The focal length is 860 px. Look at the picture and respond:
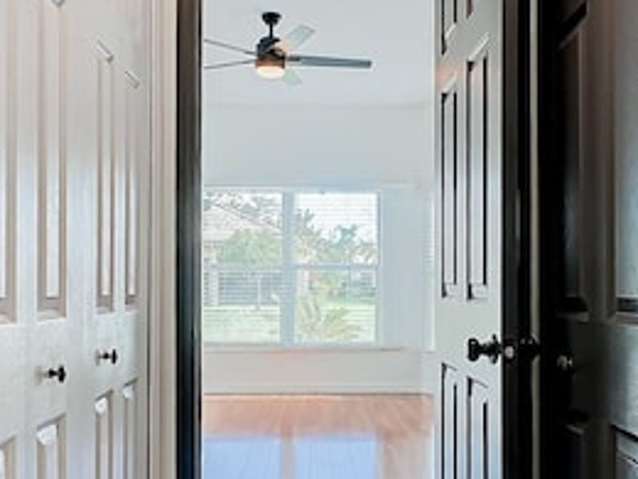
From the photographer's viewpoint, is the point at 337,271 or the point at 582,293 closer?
the point at 582,293

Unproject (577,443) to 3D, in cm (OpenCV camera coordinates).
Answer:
(52, 41, 172)

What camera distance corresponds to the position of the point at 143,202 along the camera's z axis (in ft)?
7.96

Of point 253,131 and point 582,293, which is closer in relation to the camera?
point 582,293

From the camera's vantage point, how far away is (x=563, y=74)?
1.85m

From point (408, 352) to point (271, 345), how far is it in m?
1.37

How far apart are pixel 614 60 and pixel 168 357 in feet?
5.15

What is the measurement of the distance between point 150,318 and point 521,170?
120cm

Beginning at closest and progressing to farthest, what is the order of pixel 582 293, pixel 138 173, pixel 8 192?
pixel 8 192
pixel 582 293
pixel 138 173

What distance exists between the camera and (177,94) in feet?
8.63

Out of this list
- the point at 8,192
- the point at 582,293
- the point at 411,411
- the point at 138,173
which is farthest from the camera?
the point at 411,411

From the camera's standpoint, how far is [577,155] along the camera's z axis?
5.75ft

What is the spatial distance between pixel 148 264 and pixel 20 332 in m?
1.04

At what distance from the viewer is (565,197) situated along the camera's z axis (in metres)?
1.84

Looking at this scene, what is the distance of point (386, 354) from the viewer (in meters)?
8.52

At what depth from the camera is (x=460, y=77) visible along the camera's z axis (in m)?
2.30

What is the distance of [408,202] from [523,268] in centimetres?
672

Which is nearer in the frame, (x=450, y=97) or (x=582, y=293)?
(x=582, y=293)

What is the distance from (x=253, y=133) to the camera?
27.6ft

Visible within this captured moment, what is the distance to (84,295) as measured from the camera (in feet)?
6.00

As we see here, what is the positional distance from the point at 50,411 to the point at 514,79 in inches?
44.1

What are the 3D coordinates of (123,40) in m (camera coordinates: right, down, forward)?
(-0.49, -0.49, 2.18)

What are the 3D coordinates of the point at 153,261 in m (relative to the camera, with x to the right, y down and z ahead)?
(-0.48, 0.07, 2.53)
